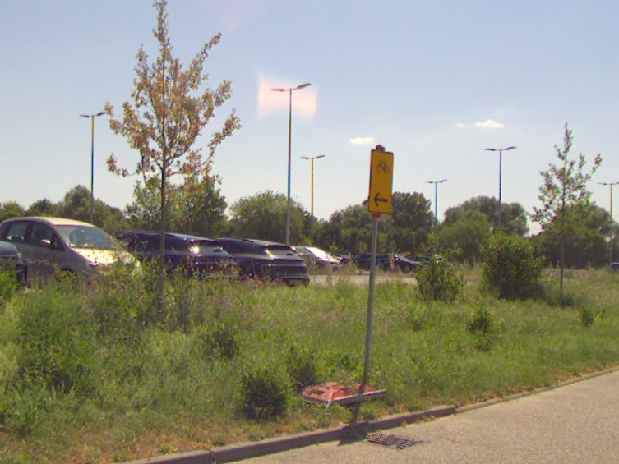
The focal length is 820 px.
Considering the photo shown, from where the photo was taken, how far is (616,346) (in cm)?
1469

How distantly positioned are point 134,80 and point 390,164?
14.8ft

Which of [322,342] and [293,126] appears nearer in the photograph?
[322,342]

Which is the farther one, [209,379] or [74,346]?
[209,379]

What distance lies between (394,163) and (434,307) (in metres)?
7.24

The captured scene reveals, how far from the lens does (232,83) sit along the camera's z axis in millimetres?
11406

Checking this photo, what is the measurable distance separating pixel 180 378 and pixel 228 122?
4498 mm

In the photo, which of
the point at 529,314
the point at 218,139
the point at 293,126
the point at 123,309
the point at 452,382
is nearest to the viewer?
the point at 452,382

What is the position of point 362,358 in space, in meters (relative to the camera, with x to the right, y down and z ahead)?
(0.57, 1.40, 9.55)

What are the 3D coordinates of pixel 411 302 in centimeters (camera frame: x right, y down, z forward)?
(193, 134, 1655)

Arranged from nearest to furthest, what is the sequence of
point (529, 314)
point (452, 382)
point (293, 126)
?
point (452, 382) → point (529, 314) → point (293, 126)

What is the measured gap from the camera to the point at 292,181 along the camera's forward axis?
45.8m

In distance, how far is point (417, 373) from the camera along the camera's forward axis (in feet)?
30.8

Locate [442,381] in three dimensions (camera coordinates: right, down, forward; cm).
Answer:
(145, 162, 947)

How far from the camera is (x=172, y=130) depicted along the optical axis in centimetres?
1073

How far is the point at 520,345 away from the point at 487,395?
165 inches

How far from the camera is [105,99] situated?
37.0 feet

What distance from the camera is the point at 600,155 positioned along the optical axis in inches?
902

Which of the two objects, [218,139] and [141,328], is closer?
[141,328]

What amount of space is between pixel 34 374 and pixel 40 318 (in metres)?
0.60

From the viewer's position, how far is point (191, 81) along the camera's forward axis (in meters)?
11.0

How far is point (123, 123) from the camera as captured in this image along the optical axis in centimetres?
1154

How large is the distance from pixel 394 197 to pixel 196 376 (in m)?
2.75
